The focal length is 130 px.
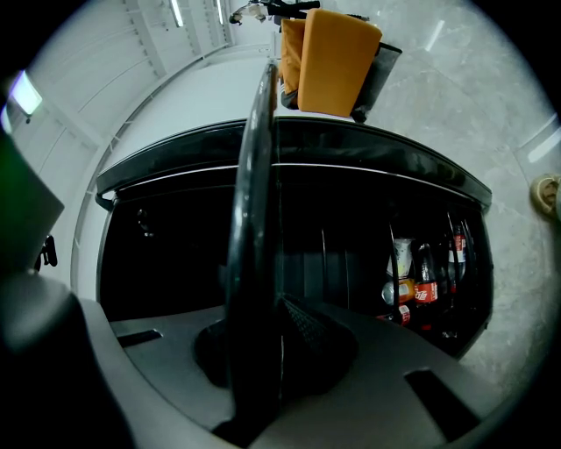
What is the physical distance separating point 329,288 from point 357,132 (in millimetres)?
401

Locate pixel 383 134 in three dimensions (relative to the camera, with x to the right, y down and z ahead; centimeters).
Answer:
(11.8, -10.5, 11.0)

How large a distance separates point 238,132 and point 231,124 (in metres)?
0.012

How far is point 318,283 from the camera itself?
0.382 metres

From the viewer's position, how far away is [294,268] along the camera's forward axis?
403 millimetres

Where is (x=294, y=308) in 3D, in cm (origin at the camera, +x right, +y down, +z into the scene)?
(1.0, 5.7, 8.3)

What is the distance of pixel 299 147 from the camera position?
5.02 inches

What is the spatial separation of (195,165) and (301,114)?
95.3cm

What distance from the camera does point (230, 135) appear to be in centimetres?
12.0

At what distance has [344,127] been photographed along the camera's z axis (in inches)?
4.35

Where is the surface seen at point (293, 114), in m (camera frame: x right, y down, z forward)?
(0.089, -0.770, 0.746)

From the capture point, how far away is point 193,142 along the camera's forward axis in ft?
0.398

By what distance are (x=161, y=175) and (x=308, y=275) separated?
422 mm

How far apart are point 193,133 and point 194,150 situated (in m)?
0.020

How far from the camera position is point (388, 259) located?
1.171 feet

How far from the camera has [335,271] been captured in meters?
0.391

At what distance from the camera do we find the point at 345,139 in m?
0.118
